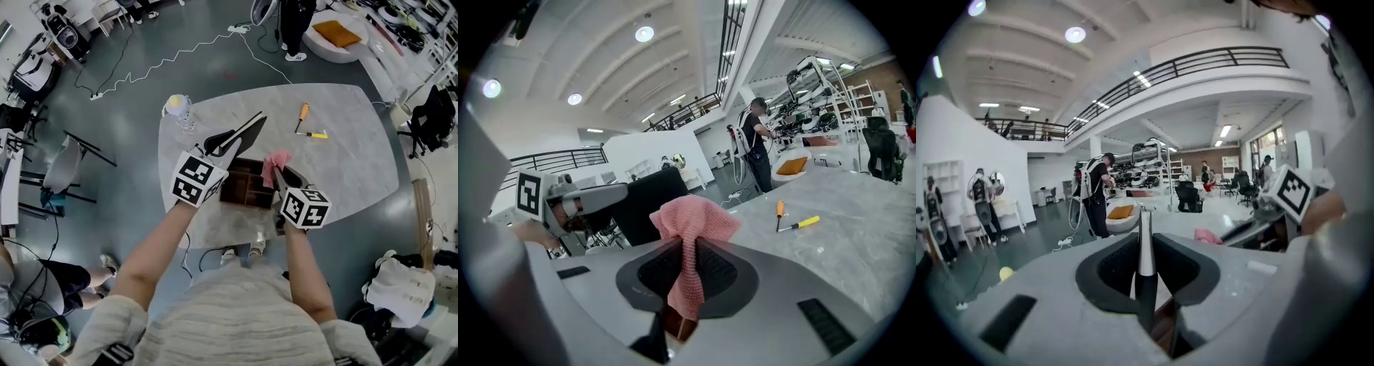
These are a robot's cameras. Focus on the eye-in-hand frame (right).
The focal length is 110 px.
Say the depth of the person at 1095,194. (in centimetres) 143.4 centimetres, roughly.
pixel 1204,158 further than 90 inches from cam Yes.
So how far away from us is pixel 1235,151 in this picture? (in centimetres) Close to 445.4 centimetres.
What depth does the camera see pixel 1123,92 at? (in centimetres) Depth: 263.0 centimetres.
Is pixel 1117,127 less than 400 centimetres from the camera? Yes.
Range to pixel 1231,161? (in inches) Approximately 179.9 inches.
